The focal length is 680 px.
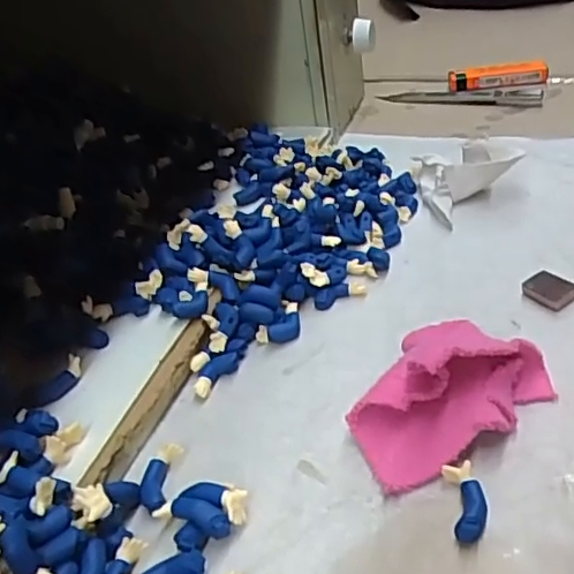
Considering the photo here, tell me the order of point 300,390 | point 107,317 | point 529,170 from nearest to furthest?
point 300,390
point 107,317
point 529,170

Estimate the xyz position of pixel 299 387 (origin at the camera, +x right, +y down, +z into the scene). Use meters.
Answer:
(0.006, 0.046, 0.312)

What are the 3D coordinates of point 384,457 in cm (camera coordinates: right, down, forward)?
(3.9, 6.8, 27.1)

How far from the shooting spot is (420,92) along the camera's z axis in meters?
0.579

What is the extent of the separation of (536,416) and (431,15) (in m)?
0.602

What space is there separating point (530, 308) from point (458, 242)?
71 mm

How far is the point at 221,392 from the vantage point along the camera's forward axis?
318mm

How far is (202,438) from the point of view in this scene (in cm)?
29.3

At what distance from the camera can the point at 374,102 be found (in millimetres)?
579

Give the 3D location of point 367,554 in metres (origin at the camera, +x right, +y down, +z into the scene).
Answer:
(0.028, 0.094, 0.241)

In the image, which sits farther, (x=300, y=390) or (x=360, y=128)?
(x=360, y=128)

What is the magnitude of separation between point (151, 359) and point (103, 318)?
0.046 metres

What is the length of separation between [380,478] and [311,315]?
11.0cm

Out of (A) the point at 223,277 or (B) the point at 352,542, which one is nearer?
(B) the point at 352,542

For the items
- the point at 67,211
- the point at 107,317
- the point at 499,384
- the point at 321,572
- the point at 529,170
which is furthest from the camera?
the point at 529,170

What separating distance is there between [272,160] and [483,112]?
196mm

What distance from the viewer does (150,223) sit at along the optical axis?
0.415 meters

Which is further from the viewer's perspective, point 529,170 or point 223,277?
point 529,170

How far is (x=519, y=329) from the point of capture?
322 millimetres

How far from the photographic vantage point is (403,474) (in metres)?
0.265

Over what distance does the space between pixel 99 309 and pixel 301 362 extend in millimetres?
105

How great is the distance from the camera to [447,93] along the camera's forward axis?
0.566 m

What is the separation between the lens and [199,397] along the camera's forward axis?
1.025 feet
